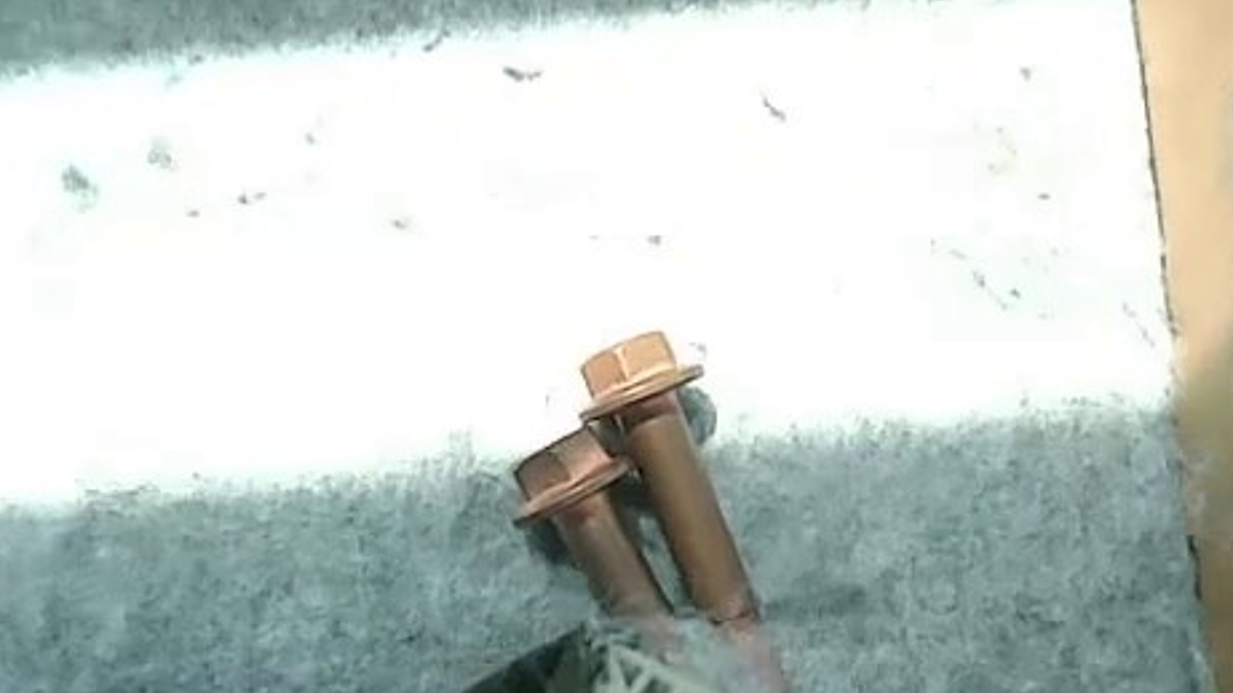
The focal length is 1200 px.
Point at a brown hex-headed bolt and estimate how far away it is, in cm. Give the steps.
Position in the image: (568, 477)
Edge pixels: (532, 452), (651, 571)
Apparent size = sqrt((651 - 532)**2 + (571 - 452)**2) = 168 px
Real size ~ 2.6 cm
Depth = focal length * real size / apparent size = 1200 * 2.6 / 168 = 18.6 cm
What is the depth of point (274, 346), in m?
0.19
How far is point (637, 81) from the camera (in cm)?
20.5
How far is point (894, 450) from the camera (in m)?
0.20
